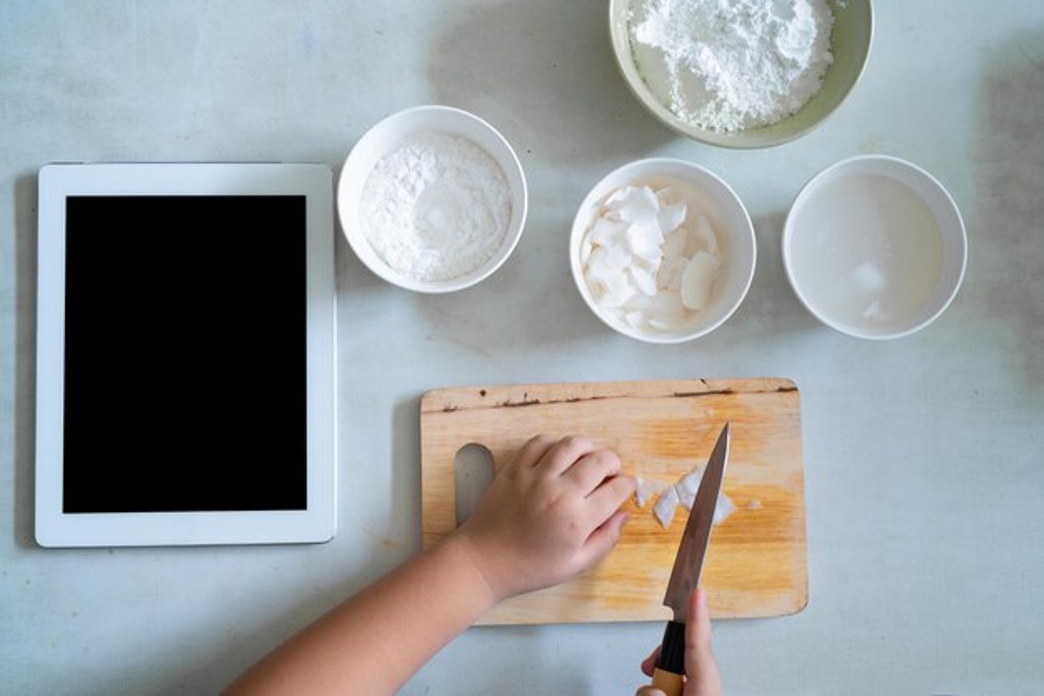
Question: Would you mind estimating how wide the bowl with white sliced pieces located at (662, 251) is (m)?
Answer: about 0.113 metres

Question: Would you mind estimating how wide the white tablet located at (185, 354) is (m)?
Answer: about 0.182 metres

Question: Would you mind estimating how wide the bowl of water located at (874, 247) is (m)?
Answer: about 0.113 metres

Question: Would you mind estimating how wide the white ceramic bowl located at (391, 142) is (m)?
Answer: about 0.114 metres

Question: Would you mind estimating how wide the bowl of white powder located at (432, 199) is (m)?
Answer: about 0.115 metres

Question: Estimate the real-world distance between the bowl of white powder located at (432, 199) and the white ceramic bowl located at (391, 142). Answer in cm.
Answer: about 4.4 centimetres

